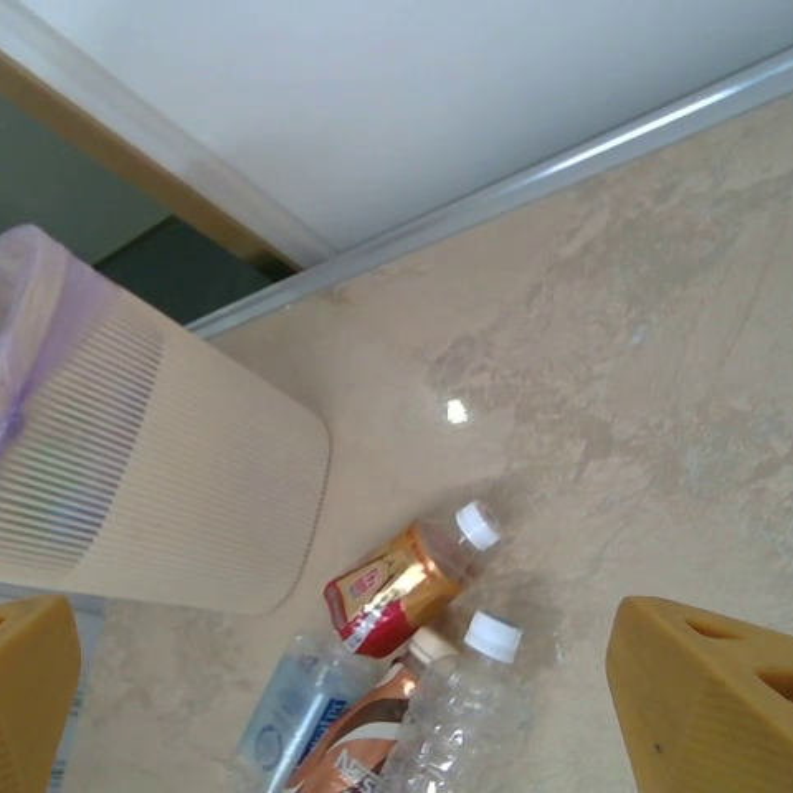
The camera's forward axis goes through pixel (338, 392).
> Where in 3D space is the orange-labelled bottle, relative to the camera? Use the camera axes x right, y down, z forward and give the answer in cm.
(4.1, 12.3, 42.8)
